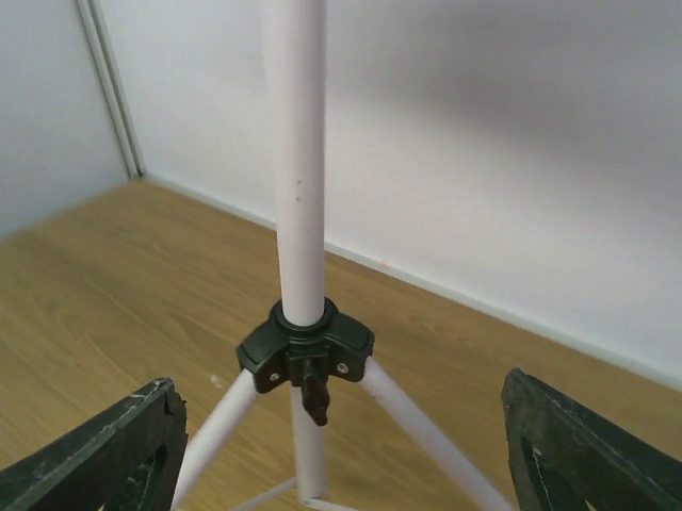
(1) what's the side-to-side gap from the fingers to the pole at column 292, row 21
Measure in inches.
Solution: Left 0.6 in.
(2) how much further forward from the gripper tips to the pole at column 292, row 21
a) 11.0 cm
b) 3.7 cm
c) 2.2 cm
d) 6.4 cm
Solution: d) 6.4 cm
